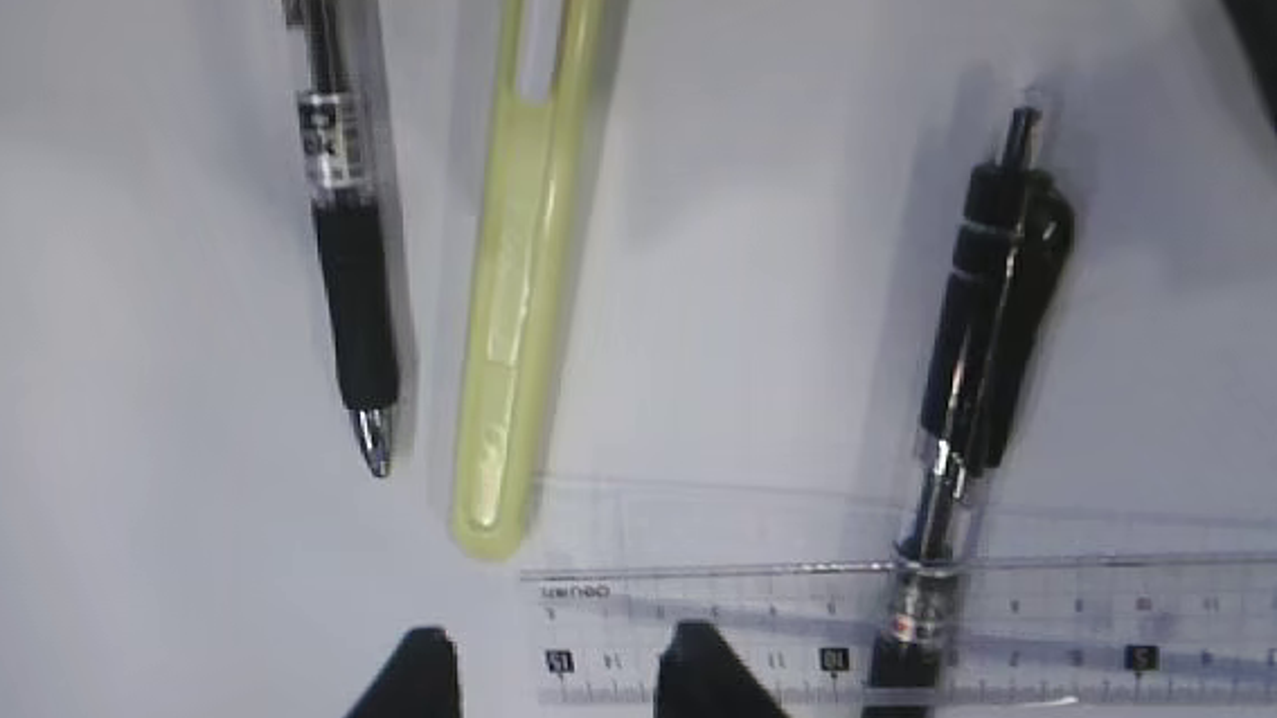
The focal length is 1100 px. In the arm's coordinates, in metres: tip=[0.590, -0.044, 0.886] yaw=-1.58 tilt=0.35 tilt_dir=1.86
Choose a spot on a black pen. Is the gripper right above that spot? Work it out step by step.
Black pen: pixel (1019, 226)
Spot straight below the gripper: (709, 328)
Error right in the picture: about 0.045 m
Error up in the picture: about 0.026 m
Picture right, in the arm's axes = (cos(yaw), sin(yaw)) = (cos(-1.58), sin(-1.58)) = (-0.009, -1.000)
Picture up, in the arm's axes = (-sin(yaw), cos(yaw)) = (1.000, -0.009)
Move = error right * picture right + error up * picture up = 0.045 * (-0.009, -1.000) + 0.026 * (1.000, -0.009) = (0.026, -0.045) m
New position = tip + move = (0.590, -0.044) + (0.026, -0.045) = (0.616, -0.089) m
Length of the move = sqrt(0.026^2 + (-0.045)^2) = 0.052 m
Lined up (within 0.02 m)? 0.052 >= 0.02, so no
